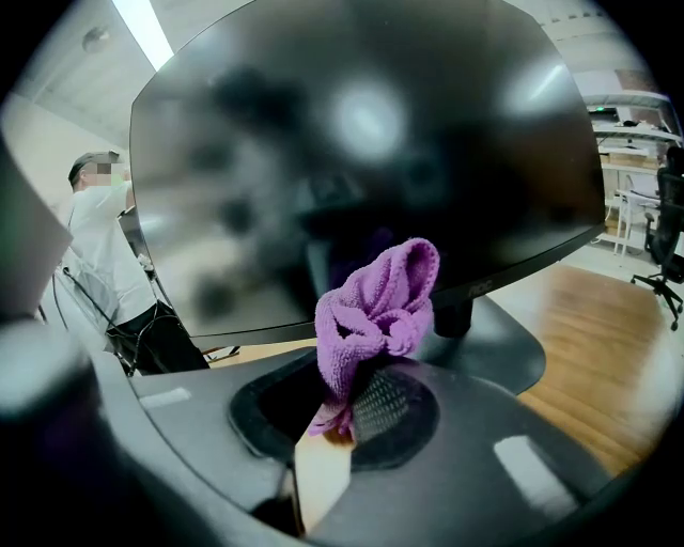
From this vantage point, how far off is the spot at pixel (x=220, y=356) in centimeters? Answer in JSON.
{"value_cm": 128}
